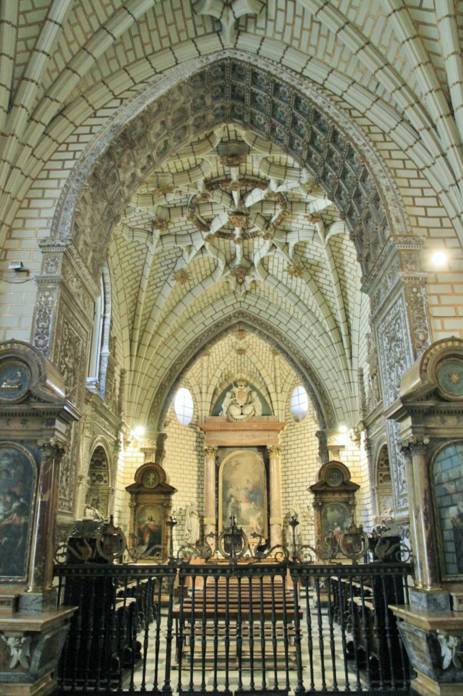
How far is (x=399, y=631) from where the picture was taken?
19.7 ft

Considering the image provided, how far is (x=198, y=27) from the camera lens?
8.80m

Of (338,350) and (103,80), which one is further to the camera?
(338,350)

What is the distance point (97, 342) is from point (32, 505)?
26.8 ft

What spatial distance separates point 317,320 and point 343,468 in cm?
434

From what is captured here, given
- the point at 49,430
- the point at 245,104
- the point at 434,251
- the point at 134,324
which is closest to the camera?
the point at 49,430

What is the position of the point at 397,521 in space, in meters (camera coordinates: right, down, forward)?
(2.07, 2.16, 7.07)

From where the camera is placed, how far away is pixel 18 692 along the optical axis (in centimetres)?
510

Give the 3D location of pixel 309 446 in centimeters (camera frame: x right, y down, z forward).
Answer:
(285, 360, 2066)

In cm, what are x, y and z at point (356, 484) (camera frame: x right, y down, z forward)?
(343, 375, 1555)

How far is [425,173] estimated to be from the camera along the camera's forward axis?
26.2 feet

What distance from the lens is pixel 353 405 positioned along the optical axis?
53.7 ft

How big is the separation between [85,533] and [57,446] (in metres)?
1.81

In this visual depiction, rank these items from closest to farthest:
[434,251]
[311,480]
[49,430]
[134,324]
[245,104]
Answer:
1. [49,430]
2. [434,251]
3. [245,104]
4. [134,324]
5. [311,480]

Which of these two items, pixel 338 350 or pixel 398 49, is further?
pixel 338 350

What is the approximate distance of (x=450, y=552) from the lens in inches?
230

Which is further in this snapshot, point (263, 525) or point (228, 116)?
point (263, 525)

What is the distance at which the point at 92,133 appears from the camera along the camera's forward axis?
8.26 metres

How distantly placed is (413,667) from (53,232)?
6.61 metres

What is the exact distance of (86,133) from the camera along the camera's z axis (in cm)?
826

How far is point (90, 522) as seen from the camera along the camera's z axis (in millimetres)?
7516

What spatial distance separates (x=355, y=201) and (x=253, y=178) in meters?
4.79

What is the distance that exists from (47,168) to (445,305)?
5730 millimetres
